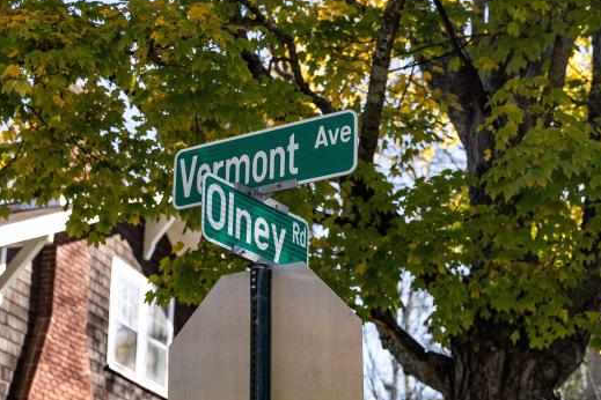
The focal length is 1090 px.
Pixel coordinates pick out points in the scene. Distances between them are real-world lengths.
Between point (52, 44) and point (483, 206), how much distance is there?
4089mm

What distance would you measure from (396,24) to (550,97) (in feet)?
5.01

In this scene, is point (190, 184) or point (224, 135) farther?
point (224, 135)

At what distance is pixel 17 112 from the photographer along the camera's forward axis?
994 cm

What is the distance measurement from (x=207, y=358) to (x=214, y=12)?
527cm

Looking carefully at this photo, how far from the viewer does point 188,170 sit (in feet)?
17.1

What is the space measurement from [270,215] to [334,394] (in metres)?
0.91

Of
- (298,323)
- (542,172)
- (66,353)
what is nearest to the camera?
(298,323)

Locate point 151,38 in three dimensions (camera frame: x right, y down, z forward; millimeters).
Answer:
(-1223, -1320, 8956)

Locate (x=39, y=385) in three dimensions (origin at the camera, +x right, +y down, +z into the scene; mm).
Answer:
(-4099, 2923, 17002)

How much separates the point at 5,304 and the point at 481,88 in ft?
30.1

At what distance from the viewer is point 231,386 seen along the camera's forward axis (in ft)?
14.9

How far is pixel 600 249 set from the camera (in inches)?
404

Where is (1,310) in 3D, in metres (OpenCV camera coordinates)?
(-4.67, 1.73, 16.92)

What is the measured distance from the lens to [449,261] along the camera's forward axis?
10244 mm

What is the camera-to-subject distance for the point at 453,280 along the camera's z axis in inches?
387

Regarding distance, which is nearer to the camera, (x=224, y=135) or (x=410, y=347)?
(x=224, y=135)

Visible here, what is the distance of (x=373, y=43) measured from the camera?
1167 centimetres

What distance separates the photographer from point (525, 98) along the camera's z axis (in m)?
11.5

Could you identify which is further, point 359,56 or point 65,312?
point 65,312

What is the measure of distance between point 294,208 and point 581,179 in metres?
2.47

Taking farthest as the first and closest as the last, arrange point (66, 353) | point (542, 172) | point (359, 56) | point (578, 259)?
point (66, 353) > point (359, 56) > point (578, 259) > point (542, 172)

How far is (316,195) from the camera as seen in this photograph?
1004cm
